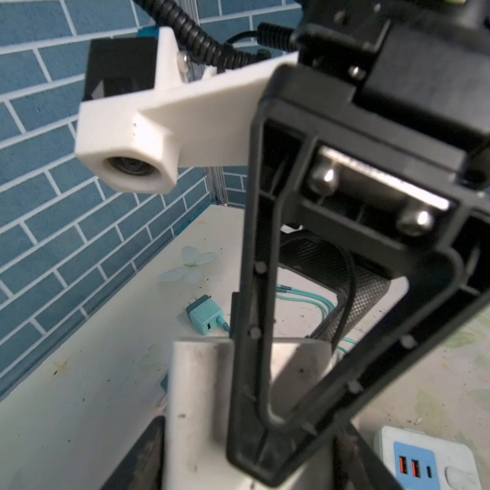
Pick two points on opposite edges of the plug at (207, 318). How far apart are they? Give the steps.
Real span ≈ 4.5 cm
Edge pixels: (196, 327), (222, 309)
Span in the image = √((222 − 196)² + (327 − 309)²) = 32 px
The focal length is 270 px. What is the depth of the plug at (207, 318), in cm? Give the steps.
Distance = focal length × real span ÷ span in the image = 270 × 4.5 ÷ 32 = 38.0 cm
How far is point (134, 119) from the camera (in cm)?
8.8
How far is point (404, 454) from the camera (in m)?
0.257
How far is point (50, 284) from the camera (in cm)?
42.9
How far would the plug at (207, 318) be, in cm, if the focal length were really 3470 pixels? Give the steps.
Distance = focal length × real span ÷ span in the image = 3470 × 4.5 ÷ 32 = 488.0 cm
